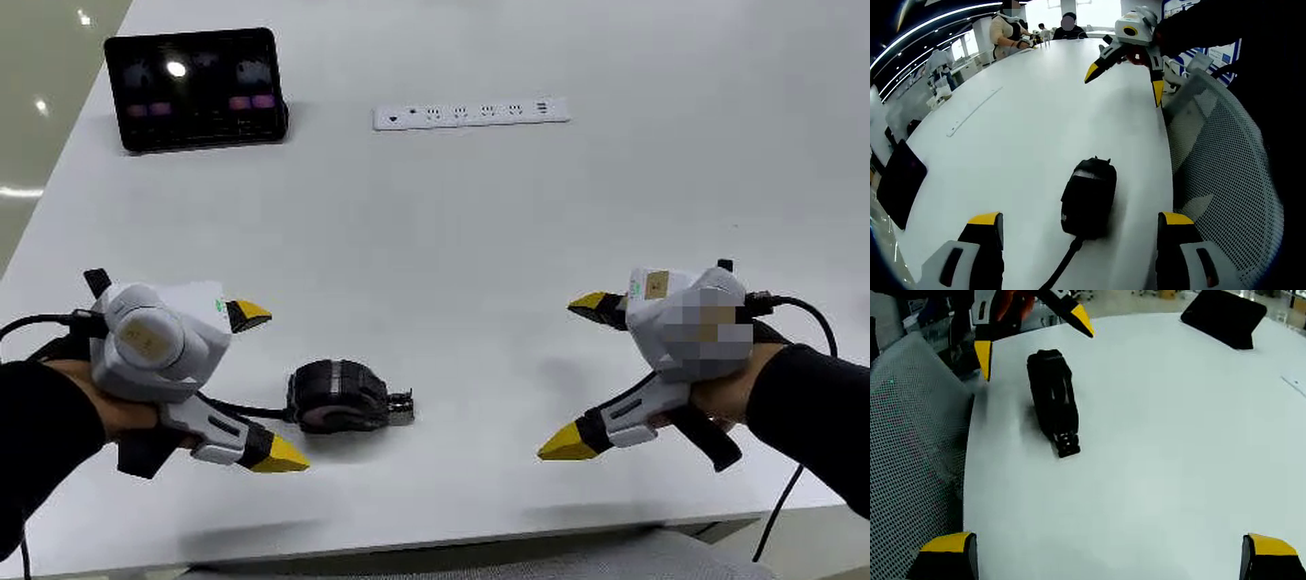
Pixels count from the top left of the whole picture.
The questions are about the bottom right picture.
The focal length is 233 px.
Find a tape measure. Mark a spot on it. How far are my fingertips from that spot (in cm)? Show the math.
Where the fingertips would meet: at (1116, 527), depth: about 12.5 cm
Tape measure: at (1053, 399), depth: about 24.8 cm
Ahead = object depth - fingertip depth = 24.8 - 12.5 = 12.3 cm
Right of the fingertips: about -6.4 cm
Down from the fingertips: about -8.6 cm
Total distance = sqrt(ahead^2 + right^2 + down^2) = sqrt(12.3^2 + (-6.4)^2 + (-8.6)^2) = 16.3 cm
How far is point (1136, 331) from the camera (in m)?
0.518
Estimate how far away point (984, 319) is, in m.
0.247
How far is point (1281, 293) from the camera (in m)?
4.007
